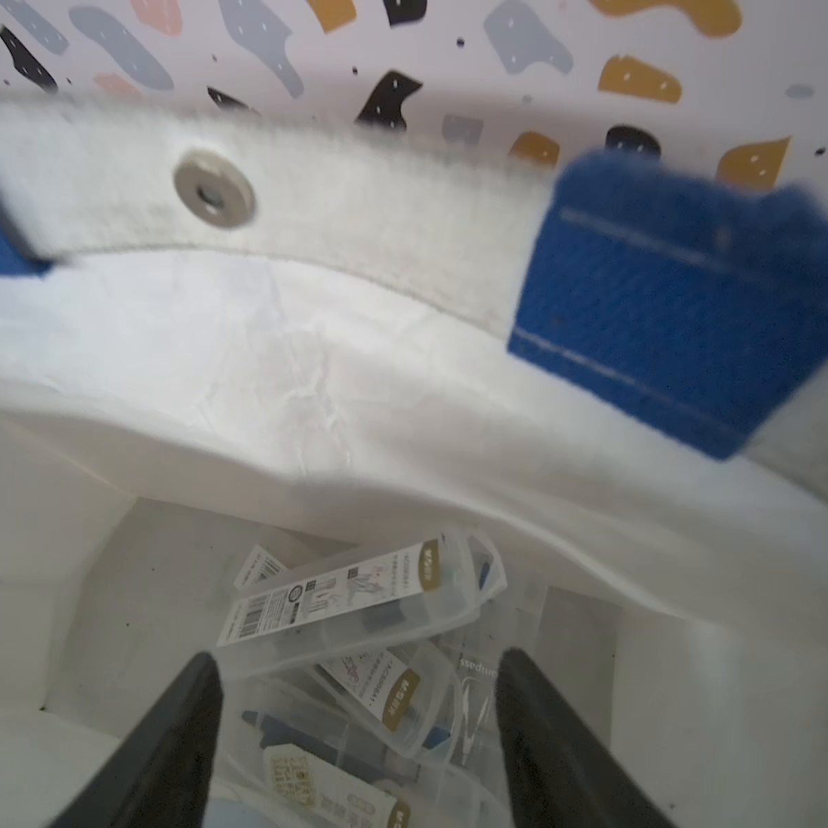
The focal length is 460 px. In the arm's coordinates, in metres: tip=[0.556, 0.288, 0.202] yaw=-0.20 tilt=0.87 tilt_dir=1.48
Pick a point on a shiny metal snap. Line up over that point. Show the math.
Shiny metal snap: pixel (214, 191)
Going straight down, the gripper lands at: (394, 645)
Offset right in the picture: about -0.022 m
Offset up in the picture: about 0.076 m
Picture right, in the arm's axes = (cos(yaw), sin(yaw)) = (cos(-0.20), sin(-0.20)) = (0.980, -0.199)
Picture up, in the arm's axes = (-sin(yaw), cos(yaw)) = (0.199, 0.980)
Move = offset right * picture right + offset up * picture up = -0.022 * (0.980, -0.199) + 0.076 * (0.199, 0.980) = (-0.006, 0.079) m
Goal = tip + move = (0.556, 0.288) + (-0.006, 0.079) = (0.550, 0.367) m
Distance to move = sqrt((-0.006)^2 + 0.079^2) = 0.079 m
Lined up before the move (within 0.02 m)? 0.079 >= 0.02, so no
